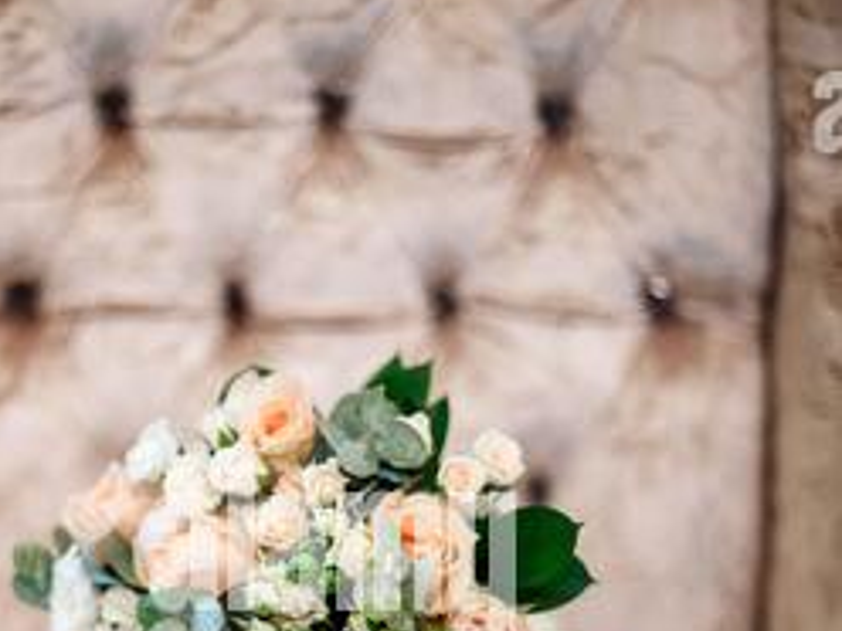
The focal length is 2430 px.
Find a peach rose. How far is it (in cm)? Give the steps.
Position in the image: (432, 544)
Edge pixels: (412, 493), (456, 598)
Apparent span = sqrt((456 - 412)^2 + (598 - 493)^2) = 114 px
Real span ≈ 5.2 cm
Depth = focal length * real span / apparent span = 2430 * 5.2 / 114 = 110.8 cm
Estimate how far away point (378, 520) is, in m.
1.114
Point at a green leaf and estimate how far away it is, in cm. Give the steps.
Position in the image: (527, 551)
Edge pixels: (480, 578), (575, 520)
Apparent span = sqrt((575 - 480)^2 + (578 - 520)^2) = 111 px
Real span ≈ 5.3 cm
Depth = focal length * real span / apparent span = 2430 * 5.3 / 111 = 116.0 cm
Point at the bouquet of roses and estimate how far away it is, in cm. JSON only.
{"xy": [320, 625], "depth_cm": 113.1}
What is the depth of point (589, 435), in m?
1.453
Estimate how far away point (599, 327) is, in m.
1.434
